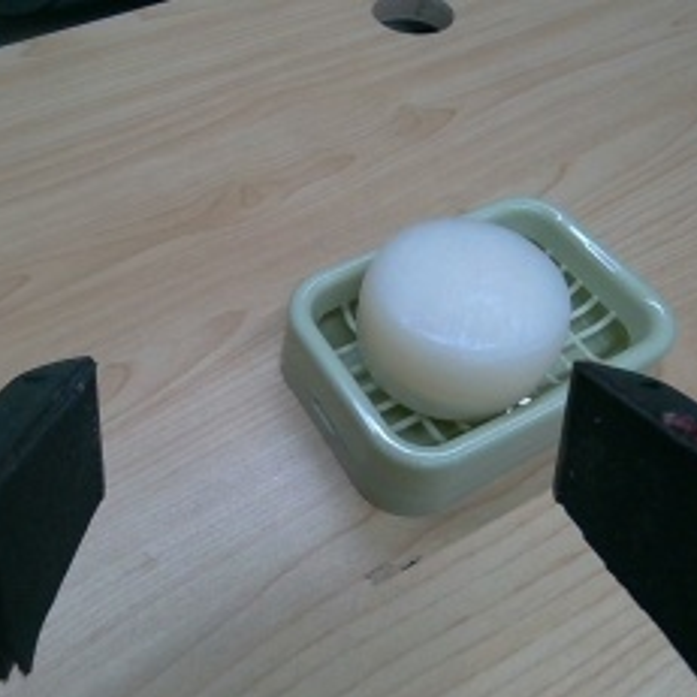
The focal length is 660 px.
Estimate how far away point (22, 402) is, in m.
0.082
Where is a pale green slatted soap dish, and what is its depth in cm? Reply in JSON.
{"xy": [336, 381], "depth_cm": 20.7}
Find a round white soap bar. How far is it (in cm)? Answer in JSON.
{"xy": [463, 318], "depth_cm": 19.5}
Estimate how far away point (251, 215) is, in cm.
29.3
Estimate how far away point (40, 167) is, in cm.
30.9
